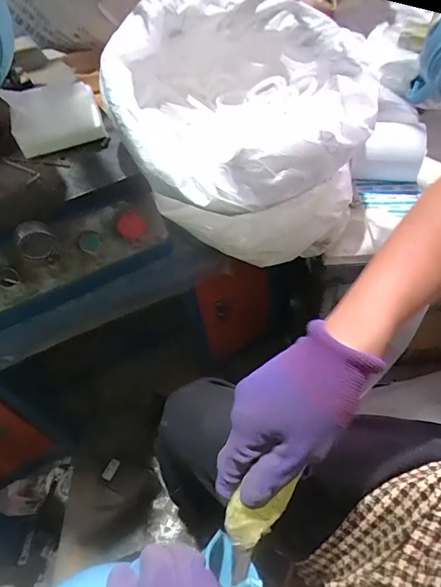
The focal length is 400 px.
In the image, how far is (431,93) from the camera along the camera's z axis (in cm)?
72.5

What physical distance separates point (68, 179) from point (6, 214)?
90mm

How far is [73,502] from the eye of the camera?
95.8 centimetres

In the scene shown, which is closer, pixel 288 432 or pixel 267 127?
pixel 288 432

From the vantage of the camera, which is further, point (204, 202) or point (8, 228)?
point (8, 228)

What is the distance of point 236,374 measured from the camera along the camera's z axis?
3.052 feet

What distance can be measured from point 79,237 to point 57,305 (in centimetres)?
11.3

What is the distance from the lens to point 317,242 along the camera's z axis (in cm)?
59.8

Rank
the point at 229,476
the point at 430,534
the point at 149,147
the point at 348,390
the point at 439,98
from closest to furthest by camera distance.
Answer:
the point at 348,390, the point at 229,476, the point at 430,534, the point at 149,147, the point at 439,98

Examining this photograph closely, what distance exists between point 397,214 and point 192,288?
0.389 metres

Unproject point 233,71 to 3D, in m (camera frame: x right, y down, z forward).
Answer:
(0.021, -0.356, 0.651)

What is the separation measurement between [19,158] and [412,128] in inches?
24.10

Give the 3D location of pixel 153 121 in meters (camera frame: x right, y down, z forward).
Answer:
(-0.083, -0.215, 0.506)

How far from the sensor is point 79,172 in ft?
1.816

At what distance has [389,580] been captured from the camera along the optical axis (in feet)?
1.196

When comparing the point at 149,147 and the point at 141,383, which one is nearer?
the point at 149,147

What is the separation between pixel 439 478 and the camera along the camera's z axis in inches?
14.83

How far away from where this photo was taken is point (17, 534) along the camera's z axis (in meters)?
0.885

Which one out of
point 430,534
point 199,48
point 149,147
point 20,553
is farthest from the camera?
point 20,553

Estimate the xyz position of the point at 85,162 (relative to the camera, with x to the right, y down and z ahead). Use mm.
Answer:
(-187, -182, 565)

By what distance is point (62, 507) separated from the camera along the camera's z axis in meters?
0.967

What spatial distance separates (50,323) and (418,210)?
0.531 meters

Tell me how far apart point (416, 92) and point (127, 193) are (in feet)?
1.798
